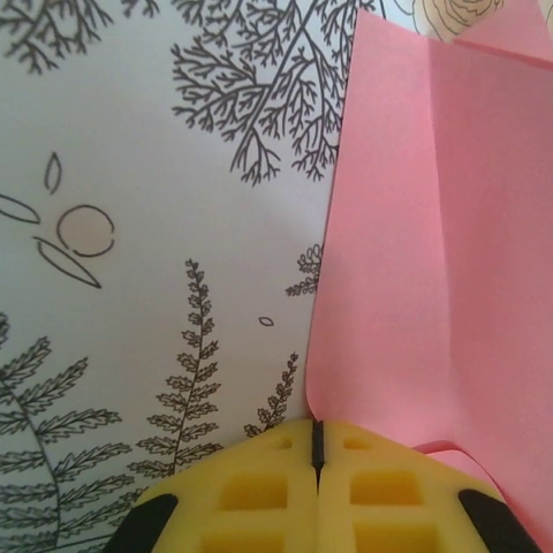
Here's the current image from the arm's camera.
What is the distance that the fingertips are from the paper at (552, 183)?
Around 6.6 cm to the paper at (552, 183).
